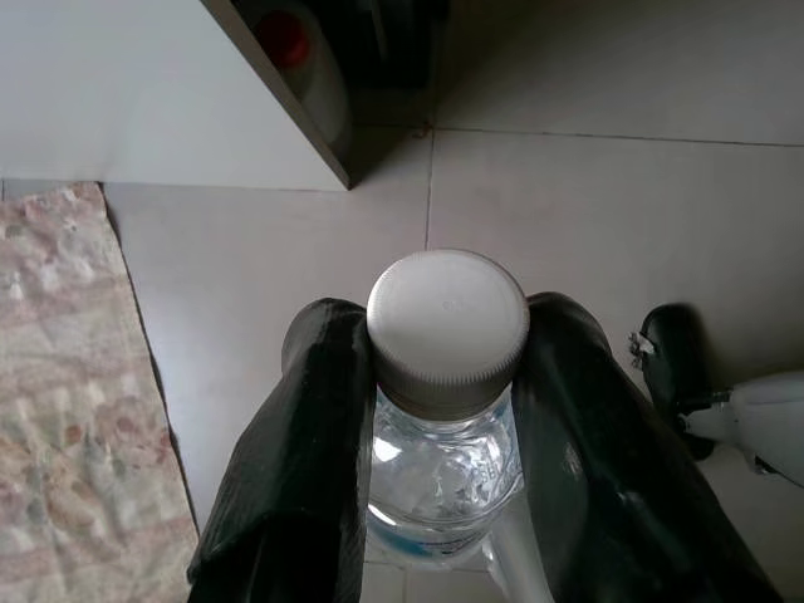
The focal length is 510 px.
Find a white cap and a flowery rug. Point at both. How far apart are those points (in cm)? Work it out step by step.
White cap: pixel (447, 313), depth ~ 8.4 cm
Flowery rug: pixel (96, 520), depth ~ 71.7 cm
Difference across the image ~ 54.4 cm
Depth difference = 71.7 - 8.4 = 63.3 cm
Total distance = sqrt(difference across the image**2 + depth difference**2) = sqrt(54.4**2 + 63.3**2) = 83.5 cm
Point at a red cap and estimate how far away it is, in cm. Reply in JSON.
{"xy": [280, 32], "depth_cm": 44.7}
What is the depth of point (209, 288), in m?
0.699
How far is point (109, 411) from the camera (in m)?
0.713
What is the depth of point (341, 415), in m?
0.063
